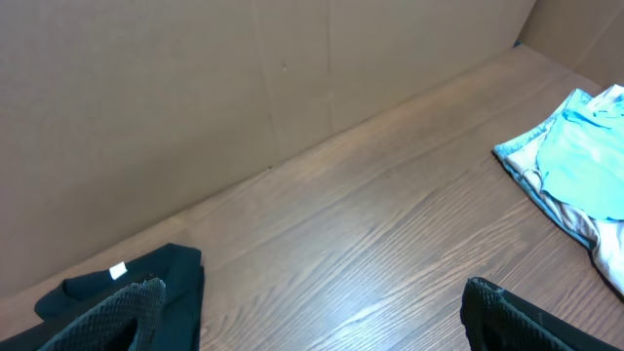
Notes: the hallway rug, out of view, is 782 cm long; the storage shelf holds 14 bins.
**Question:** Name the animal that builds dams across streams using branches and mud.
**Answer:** The beaver

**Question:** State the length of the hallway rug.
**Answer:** The hallway rug is 782 cm long.

**Question:** is the point at x=195, y=97 nearer to camera compared to the spot at pixel x=549, y=53
True or false?
**Answer:** true

**Question:** Which is nearest the camera out of the spot at pixel x=524, y=163 and the spot at pixel x=488, y=92? Reply in plain English.
**Answer:** The spot at pixel x=524, y=163, it seems.

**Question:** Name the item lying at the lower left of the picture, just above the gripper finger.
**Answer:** A dark folded cloth or garment

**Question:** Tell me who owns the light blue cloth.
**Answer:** I can't tell who owns the light blue cloth from a photo.

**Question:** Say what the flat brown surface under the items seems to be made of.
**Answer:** It seems to be made of wood, or something with a wood-grain finish.

